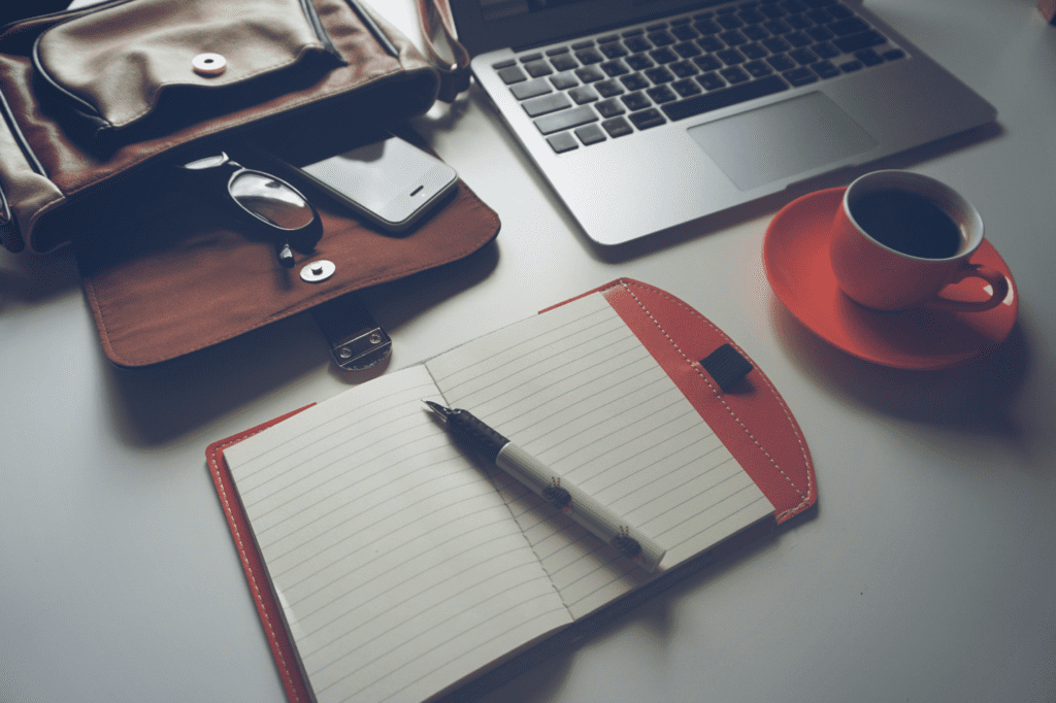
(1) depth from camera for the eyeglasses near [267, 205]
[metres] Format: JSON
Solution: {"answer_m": 0.383}
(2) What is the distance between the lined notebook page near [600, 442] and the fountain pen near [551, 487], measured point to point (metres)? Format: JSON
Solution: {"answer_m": 0.033}
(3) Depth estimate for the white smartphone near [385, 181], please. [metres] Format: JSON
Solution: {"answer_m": 0.400}
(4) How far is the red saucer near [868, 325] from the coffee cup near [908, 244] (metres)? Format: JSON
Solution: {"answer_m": 0.042}
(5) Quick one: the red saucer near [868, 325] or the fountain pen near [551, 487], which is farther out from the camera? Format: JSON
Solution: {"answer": "red saucer"}
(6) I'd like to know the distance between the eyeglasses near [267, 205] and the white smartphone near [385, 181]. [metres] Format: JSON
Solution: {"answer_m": 0.062}
